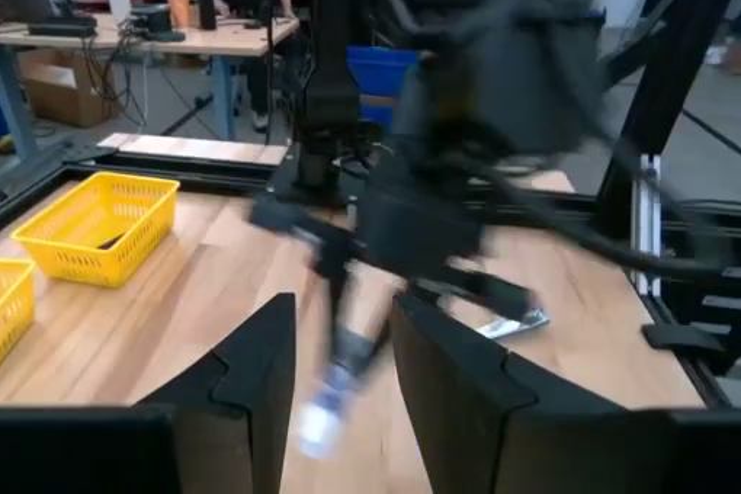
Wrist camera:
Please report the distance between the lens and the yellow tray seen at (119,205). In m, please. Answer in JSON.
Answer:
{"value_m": 0.586}
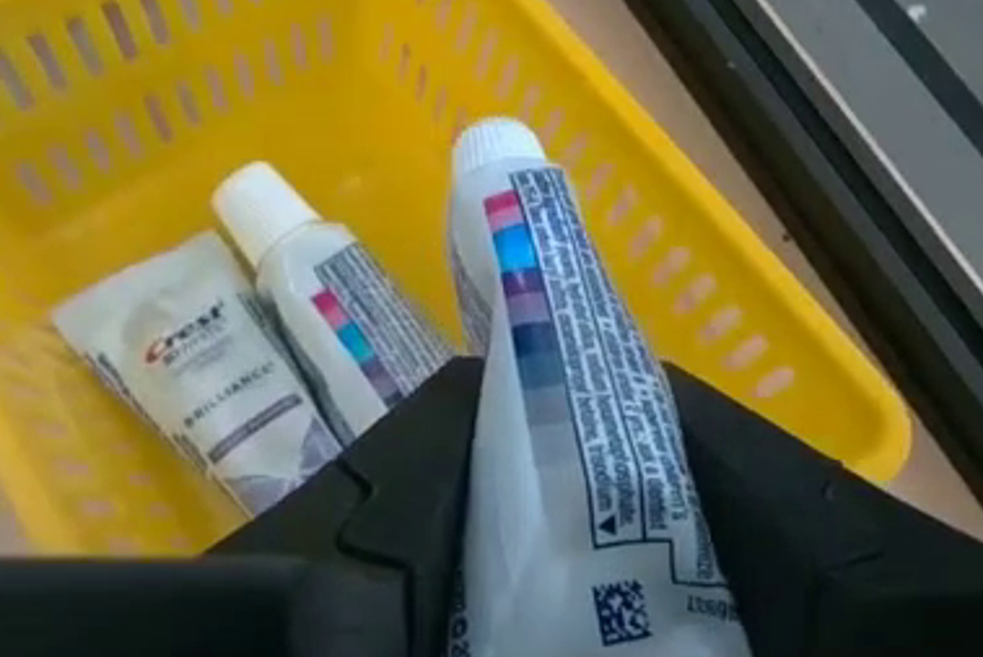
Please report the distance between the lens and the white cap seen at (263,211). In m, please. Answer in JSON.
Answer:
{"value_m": 0.171}
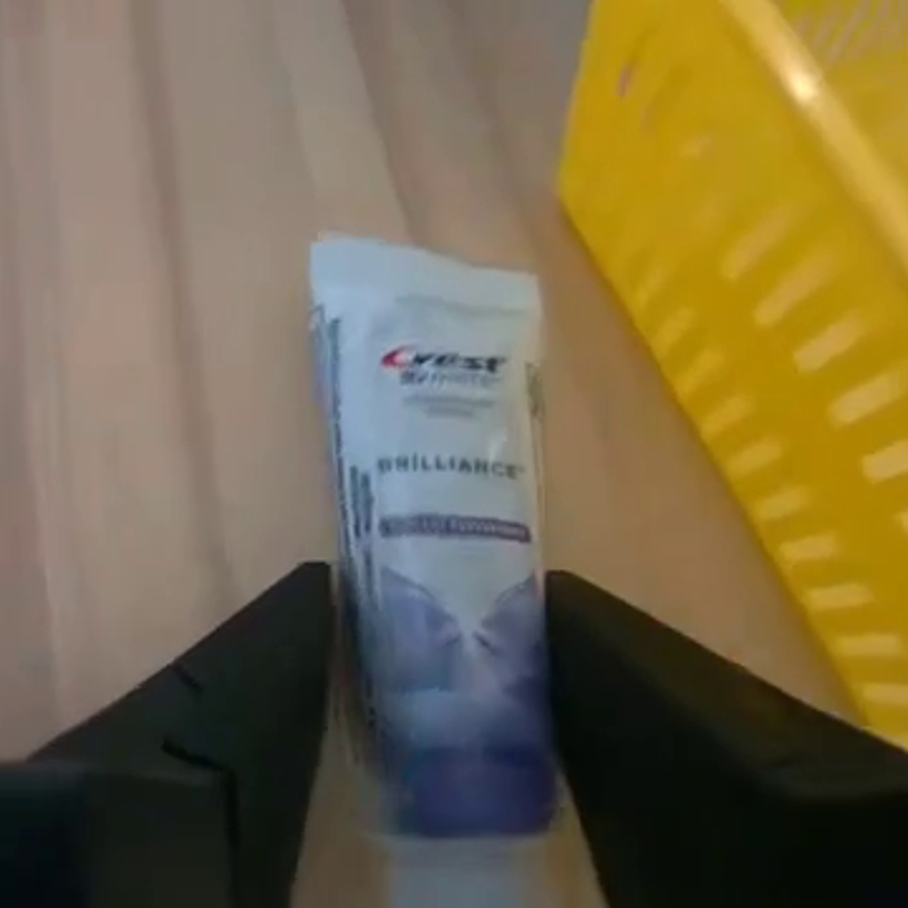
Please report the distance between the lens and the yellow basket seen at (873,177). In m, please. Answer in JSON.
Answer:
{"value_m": 0.073}
